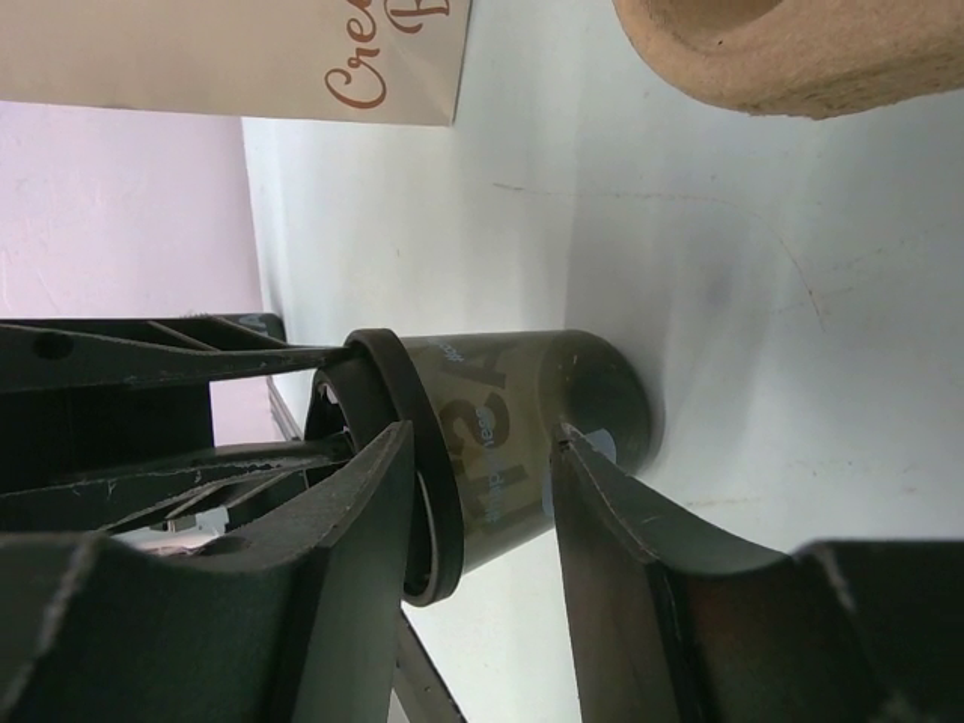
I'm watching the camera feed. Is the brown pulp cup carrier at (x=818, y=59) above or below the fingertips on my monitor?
Above.
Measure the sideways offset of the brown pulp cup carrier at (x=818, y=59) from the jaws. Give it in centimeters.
Right 4.7 cm.
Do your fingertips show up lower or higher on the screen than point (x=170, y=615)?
Higher.
